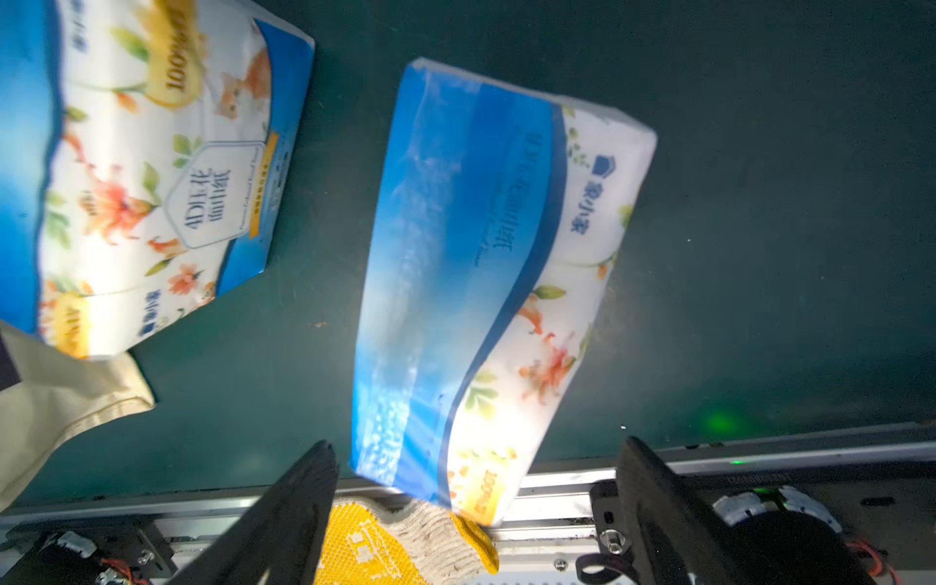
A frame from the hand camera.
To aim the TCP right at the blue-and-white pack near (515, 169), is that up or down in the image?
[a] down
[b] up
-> [b]
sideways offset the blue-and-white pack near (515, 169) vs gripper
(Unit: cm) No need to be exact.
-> Right 1 centimeter.
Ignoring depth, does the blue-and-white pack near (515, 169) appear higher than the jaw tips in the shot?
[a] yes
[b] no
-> [a]
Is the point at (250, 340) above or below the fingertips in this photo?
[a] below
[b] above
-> [b]
